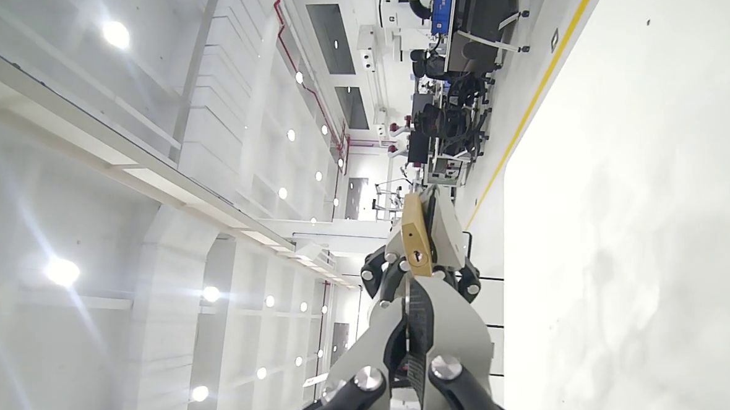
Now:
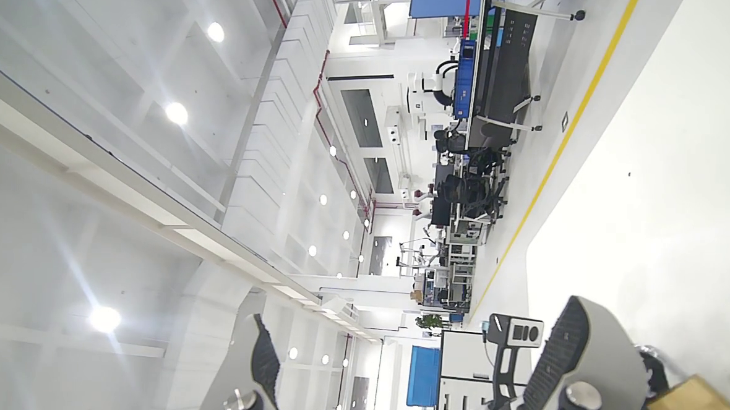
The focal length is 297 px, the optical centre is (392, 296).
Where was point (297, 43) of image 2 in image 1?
out of view
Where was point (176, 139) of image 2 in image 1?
[118, 65]
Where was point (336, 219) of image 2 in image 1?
[307, 158]
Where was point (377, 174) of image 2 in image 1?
[350, 106]
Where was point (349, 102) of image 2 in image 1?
[316, 19]
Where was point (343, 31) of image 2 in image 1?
out of view
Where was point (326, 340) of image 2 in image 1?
[304, 287]
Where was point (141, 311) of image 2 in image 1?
[100, 262]
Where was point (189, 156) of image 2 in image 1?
[134, 84]
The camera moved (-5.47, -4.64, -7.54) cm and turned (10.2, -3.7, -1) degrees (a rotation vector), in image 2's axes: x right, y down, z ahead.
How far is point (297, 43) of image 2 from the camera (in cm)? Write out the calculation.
Match in image 1: out of view, so can't triangulate
Estimated depth: about 448.1 cm
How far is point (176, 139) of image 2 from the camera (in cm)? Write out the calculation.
Match in image 1: (118, 65)
Lens distortion: too large to triangulate
Estimated depth: about 357.7 cm
